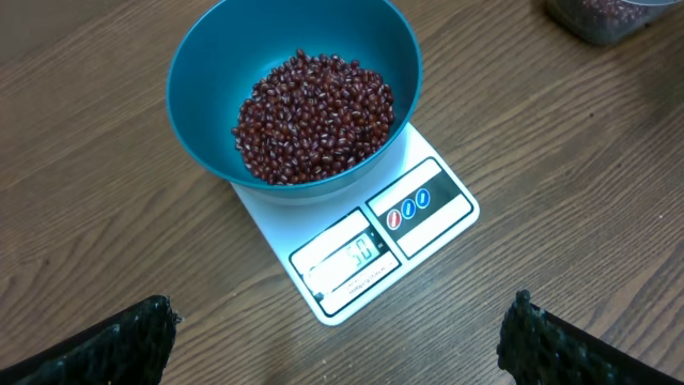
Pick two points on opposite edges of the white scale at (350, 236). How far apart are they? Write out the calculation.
Physical size ≈ 15.0 cm
Edge pixels: (279, 259), (436, 154)
Size in pixels = sqrt((436 - 279)^2 + (259 - 154)^2) = 189 px
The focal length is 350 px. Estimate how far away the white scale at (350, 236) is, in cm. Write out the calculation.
Depth = focal length * physical size / size in pixels = 350 * 15.0 / 189 = 27.8 cm
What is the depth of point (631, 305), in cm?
25.2
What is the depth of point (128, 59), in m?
0.376
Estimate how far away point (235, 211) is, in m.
0.303
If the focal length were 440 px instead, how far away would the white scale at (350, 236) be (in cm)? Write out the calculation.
Depth = focal length * physical size / size in pixels = 440 * 15.0 / 189 = 34.9 cm
